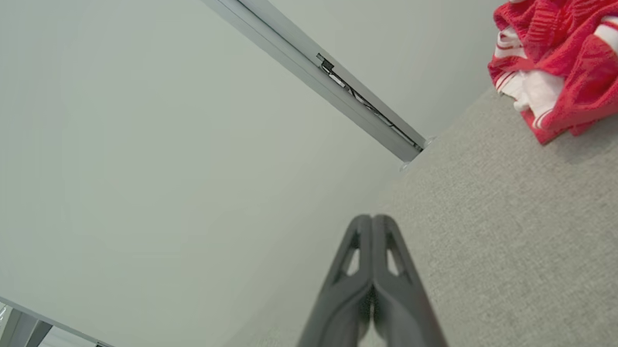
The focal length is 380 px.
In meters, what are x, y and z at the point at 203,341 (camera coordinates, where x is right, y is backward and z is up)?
(-0.303, -1.127, -0.485)

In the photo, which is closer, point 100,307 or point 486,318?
point 486,318

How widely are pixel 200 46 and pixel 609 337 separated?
70.9cm

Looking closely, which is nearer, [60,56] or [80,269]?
[60,56]

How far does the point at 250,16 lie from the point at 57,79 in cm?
38.0

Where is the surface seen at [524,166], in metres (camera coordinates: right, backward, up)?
(0.152, -0.249, 0.006)

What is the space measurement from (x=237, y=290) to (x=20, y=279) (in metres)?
0.558

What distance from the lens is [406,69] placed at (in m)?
0.673

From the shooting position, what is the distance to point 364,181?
2.600 feet

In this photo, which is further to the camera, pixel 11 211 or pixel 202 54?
pixel 11 211

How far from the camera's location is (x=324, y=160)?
781mm

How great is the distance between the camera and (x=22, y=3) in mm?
716

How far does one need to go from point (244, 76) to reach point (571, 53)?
59.1cm

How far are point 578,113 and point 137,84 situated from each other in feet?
2.418

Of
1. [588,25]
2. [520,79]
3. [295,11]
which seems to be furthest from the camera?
[295,11]

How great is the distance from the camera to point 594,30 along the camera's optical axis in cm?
19.4

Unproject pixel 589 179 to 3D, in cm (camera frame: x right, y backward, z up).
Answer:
(16.1, -19.5, -0.2)

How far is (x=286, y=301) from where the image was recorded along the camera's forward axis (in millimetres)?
496

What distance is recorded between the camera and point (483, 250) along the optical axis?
232 mm

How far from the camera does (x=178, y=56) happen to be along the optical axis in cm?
72.3

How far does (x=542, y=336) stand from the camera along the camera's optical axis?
0.164 metres

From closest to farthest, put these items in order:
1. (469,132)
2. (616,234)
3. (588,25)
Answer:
(616,234) → (588,25) → (469,132)

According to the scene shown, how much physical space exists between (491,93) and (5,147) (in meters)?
0.930
